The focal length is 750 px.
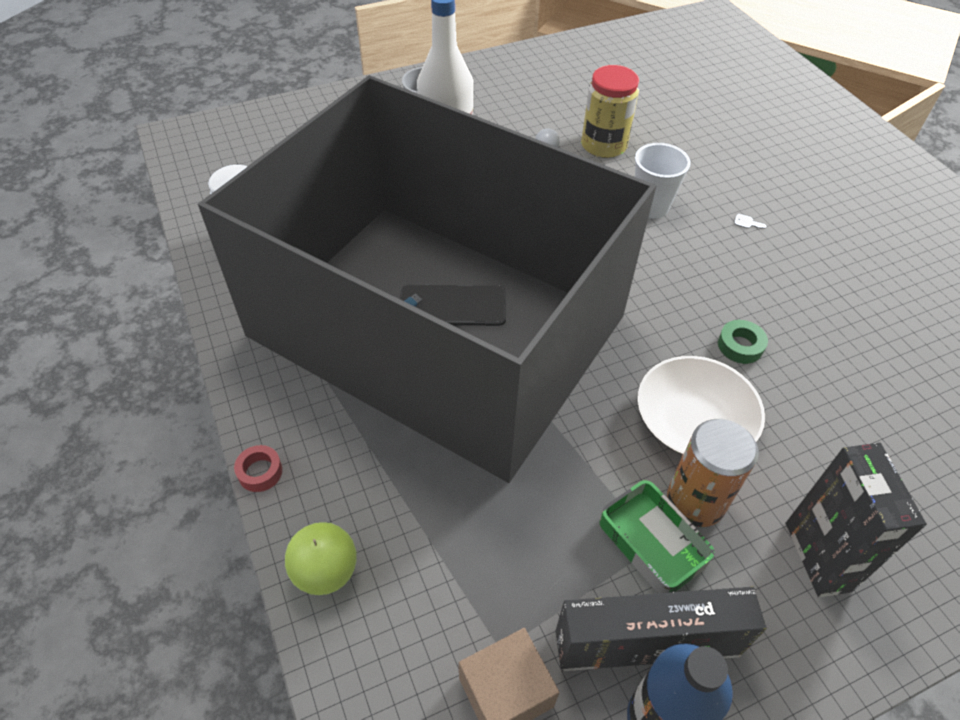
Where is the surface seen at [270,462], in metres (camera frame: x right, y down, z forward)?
(-0.240, 0.117, 0.855)

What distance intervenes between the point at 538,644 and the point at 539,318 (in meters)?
0.42

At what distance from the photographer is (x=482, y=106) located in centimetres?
129.7

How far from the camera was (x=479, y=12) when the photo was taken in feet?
5.78

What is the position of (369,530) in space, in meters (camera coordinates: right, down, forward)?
(-0.119, 0.184, 0.805)

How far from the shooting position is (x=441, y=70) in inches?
38.15

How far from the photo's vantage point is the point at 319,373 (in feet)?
3.02

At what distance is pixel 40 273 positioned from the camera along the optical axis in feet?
6.91

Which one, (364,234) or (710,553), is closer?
(710,553)

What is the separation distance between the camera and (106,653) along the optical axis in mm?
1472

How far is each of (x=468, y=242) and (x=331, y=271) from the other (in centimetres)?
36.0

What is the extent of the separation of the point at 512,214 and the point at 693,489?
1.397ft

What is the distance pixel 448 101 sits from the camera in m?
0.99

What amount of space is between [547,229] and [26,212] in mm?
1978

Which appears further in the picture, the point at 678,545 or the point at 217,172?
the point at 217,172

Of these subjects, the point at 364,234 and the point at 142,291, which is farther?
the point at 142,291

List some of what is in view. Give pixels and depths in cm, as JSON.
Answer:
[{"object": "can", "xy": [712, 471], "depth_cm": 72.3}]

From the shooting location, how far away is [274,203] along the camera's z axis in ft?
2.94
